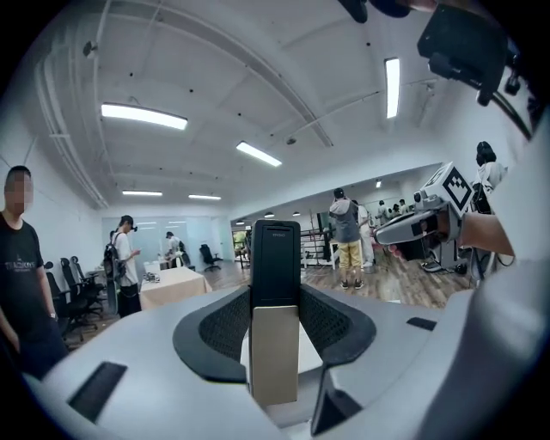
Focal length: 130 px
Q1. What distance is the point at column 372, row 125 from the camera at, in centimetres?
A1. Roughly 233.8 cm from the viewpoint.

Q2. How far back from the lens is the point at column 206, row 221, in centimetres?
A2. Depth: 542.3 cm.

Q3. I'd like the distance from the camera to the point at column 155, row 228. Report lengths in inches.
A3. 144.4 in, roughly.

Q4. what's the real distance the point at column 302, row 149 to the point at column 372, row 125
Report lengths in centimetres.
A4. approx 203.2 cm

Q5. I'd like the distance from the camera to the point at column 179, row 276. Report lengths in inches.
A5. It's roughly 61.2 in from the lens.

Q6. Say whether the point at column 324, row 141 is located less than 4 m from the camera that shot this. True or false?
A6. True

